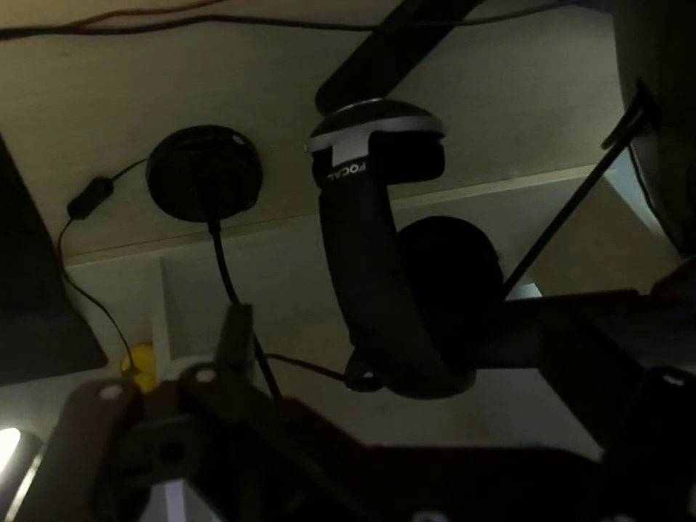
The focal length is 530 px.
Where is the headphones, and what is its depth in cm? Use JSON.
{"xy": [420, 325], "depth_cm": 31.6}
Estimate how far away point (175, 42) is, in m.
0.442
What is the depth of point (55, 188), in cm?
53.2
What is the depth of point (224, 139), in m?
0.512
